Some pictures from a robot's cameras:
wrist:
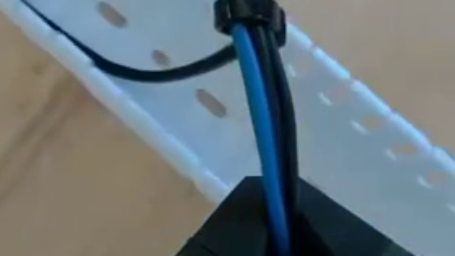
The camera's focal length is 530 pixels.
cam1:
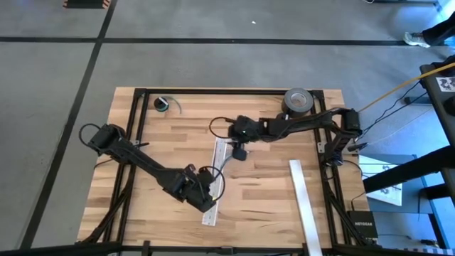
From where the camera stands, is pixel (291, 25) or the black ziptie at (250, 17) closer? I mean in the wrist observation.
The black ziptie at (250, 17).
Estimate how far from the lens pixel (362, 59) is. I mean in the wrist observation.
Around 7.9 in.
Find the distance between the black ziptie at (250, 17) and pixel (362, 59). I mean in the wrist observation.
Around 4.9 in.
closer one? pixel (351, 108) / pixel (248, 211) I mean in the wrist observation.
Pixel (248, 211).
